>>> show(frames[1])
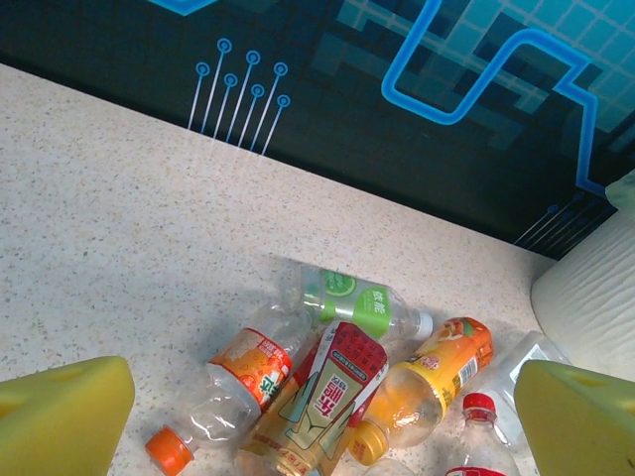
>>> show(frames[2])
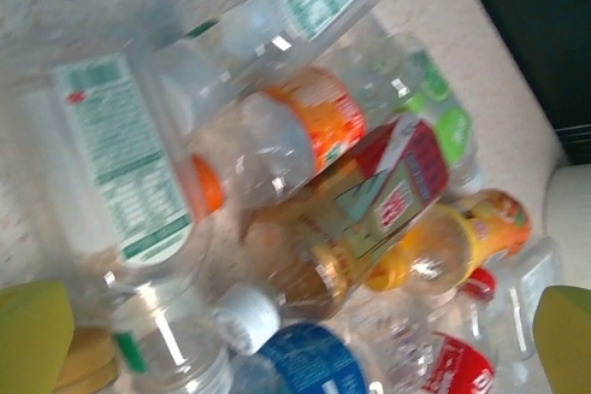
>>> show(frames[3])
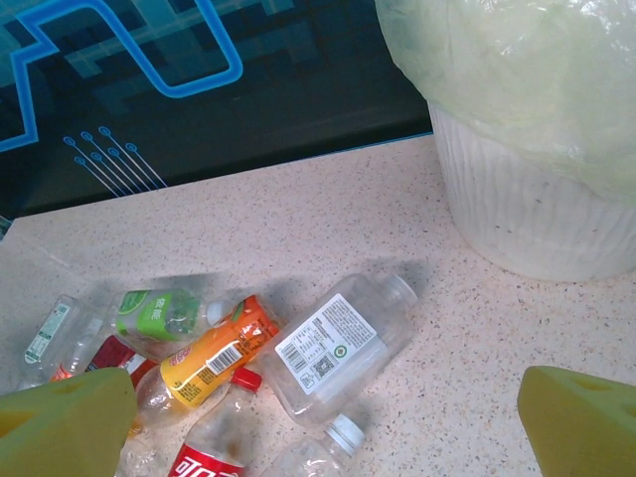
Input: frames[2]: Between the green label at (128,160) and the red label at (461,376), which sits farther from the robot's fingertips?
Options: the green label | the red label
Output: the red label
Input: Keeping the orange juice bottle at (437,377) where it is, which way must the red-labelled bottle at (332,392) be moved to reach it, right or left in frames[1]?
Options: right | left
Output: right
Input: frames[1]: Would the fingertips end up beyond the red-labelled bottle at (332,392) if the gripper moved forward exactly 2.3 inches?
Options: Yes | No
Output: No
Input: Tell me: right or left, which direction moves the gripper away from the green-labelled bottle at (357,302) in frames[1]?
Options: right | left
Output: left
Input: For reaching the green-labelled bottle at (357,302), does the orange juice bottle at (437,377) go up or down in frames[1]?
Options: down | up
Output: up
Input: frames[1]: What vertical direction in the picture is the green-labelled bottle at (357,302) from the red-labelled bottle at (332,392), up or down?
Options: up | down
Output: up
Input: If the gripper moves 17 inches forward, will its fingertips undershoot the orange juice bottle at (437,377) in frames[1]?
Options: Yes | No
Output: No
